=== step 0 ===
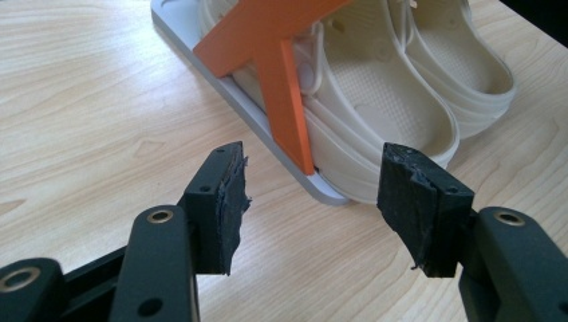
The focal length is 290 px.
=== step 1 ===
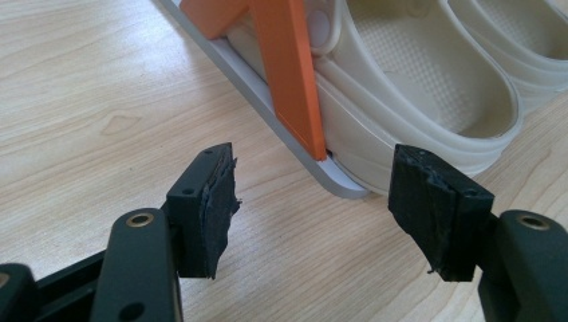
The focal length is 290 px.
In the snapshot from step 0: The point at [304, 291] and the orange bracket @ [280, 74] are 0.13 metres apart.
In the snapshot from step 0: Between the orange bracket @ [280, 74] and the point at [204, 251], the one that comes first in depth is the point at [204, 251].
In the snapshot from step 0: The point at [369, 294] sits 0.18 metres from the camera.
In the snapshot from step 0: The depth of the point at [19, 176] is 0.17 metres.
